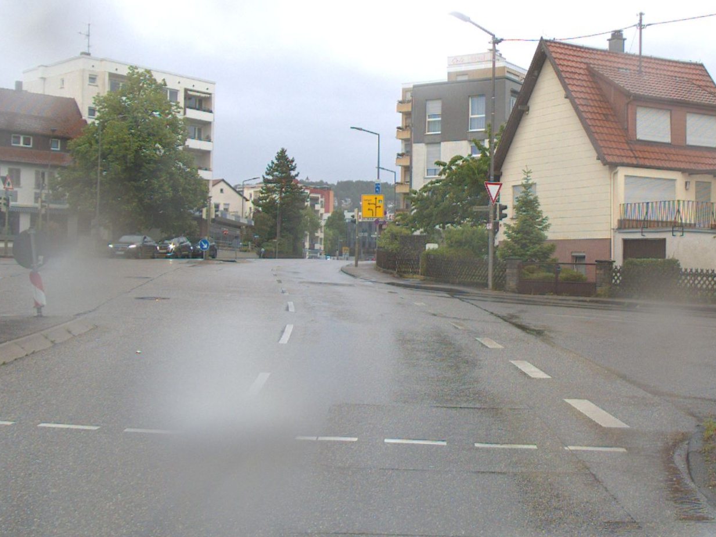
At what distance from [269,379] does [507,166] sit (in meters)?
29.4

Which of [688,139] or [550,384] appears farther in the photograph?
[688,139]

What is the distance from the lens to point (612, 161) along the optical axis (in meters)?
32.0

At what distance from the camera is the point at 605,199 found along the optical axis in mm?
32645

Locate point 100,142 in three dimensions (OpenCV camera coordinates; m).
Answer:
(-19.90, -9.35, 74.59)

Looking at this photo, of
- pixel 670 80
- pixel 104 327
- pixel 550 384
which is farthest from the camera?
pixel 670 80

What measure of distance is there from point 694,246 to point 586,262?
16.1 ft

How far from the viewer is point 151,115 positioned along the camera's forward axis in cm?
7575

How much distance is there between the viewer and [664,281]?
94.7 feet

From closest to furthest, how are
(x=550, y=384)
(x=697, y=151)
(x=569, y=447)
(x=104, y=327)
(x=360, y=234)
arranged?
(x=569, y=447), (x=550, y=384), (x=104, y=327), (x=697, y=151), (x=360, y=234)

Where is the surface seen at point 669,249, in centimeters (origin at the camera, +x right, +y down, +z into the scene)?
(1017, -59, 2994)

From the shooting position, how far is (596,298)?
88.6ft

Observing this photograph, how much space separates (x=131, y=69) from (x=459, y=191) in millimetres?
42067

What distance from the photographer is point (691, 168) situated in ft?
109

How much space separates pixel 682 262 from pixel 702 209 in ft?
17.8

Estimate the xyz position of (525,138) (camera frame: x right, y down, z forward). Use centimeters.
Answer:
(674, -499, 3727)

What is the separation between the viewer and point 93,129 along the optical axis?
7368cm

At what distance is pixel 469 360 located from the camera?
12.4 m

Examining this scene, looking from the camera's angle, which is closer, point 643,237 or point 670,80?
point 643,237

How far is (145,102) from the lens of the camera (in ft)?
240

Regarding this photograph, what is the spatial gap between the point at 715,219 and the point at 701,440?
29.0 metres

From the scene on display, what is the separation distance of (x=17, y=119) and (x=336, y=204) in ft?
106

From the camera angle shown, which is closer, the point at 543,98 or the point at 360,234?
the point at 543,98
